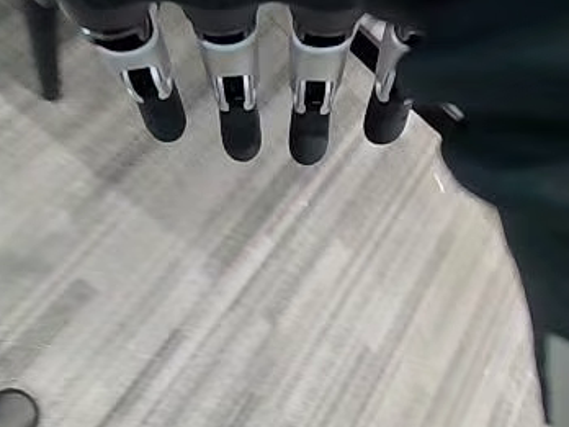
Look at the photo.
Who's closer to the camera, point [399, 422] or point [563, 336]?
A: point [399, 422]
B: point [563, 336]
B
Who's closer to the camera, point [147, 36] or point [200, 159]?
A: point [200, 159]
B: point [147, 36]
B
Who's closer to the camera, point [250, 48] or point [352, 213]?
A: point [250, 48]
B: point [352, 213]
A
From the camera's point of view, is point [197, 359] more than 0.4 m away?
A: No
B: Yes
B
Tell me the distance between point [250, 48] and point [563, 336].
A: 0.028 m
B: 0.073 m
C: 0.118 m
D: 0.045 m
C
